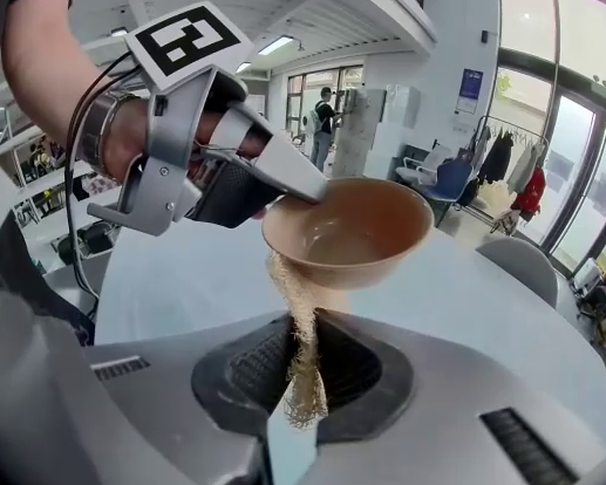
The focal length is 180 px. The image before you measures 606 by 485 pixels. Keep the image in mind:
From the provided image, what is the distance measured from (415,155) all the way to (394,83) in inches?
55.75

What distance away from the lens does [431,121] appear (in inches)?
79.18

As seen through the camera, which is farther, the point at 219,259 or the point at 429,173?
the point at 429,173

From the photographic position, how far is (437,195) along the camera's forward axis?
1524 mm

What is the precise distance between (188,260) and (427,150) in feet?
11.04

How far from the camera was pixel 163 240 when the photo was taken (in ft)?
1.00

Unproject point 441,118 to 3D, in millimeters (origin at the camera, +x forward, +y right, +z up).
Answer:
(1886, 2155, 1864)

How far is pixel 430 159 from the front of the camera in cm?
192.0

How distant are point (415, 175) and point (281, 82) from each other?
16.501 ft

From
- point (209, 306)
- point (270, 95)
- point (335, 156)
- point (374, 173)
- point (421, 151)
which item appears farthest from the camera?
point (270, 95)

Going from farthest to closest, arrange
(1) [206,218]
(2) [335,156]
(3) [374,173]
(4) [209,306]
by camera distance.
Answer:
(2) [335,156], (3) [374,173], (4) [209,306], (1) [206,218]

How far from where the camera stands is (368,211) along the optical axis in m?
0.15

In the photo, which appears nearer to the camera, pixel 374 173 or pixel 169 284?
pixel 169 284

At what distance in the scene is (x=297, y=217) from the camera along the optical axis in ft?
0.52

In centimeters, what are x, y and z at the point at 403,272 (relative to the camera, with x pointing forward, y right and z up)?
(28.1, 17.4, -5.5)

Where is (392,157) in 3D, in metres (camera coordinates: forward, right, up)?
(2.483, 1.465, 1.370)

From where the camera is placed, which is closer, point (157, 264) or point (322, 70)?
point (157, 264)

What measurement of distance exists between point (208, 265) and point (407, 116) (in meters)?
3.26

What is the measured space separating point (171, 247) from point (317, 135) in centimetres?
314.6

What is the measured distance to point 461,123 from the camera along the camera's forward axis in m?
1.69

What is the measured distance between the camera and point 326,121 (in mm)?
2617

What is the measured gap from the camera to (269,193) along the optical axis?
146 millimetres

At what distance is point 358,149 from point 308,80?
293.5cm
